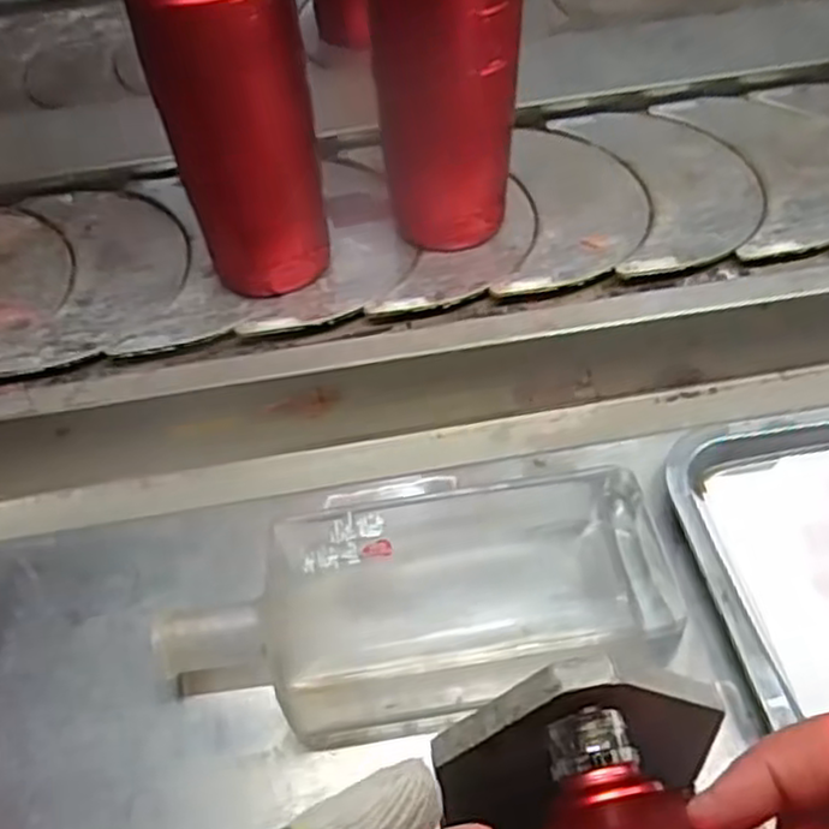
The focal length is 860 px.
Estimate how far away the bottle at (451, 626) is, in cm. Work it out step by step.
Endpoints: (178, 683), (653, 521)
Physical size ≈ 22.7 cm
Size in the image = sqrt((653 - 178)^2 + (683 - 521)^2) = 502 px
Distance = focal length * physical size / size in the image = 860 * 22.7 / 502 = 38.9 cm
